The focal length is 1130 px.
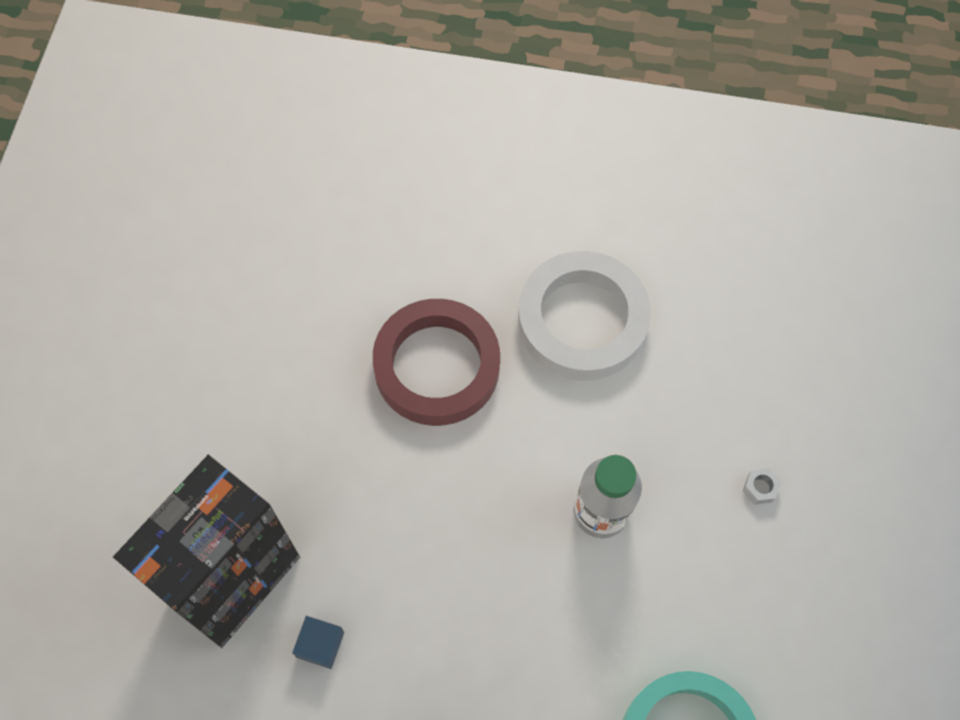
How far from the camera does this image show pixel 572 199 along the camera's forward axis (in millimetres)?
1049

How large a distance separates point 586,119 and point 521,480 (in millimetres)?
366

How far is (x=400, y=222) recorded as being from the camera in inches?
40.83

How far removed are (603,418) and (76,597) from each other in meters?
0.45

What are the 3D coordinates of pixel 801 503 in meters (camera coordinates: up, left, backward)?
(-0.119, -0.266, -0.937)

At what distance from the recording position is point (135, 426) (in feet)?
3.14

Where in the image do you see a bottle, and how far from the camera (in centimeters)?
[607,496], 84.6 centimeters

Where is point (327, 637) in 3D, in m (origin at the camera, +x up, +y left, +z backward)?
(-0.212, 0.116, -0.865)

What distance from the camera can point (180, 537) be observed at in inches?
29.89

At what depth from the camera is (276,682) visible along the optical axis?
0.88 meters

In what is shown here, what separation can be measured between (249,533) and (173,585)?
0.196 feet

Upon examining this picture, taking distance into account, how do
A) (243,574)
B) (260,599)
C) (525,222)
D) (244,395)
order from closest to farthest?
(243,574) → (260,599) → (244,395) → (525,222)

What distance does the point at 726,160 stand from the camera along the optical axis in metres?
1.07

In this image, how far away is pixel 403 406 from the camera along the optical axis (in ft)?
3.09

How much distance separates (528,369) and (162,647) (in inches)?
14.74

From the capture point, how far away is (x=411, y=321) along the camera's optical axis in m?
0.97

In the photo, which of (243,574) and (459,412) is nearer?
(243,574)

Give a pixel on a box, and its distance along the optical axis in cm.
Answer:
(211,551), 75.6 cm

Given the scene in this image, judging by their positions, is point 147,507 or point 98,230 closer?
point 147,507
